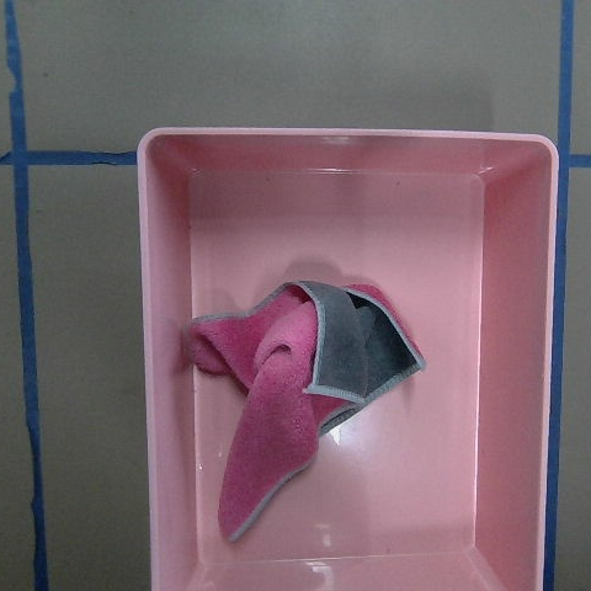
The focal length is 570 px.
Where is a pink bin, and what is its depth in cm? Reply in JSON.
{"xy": [420, 498], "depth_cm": 45.1}
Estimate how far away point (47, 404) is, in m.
0.42
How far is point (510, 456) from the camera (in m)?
0.40
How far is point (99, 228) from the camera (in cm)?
41.5
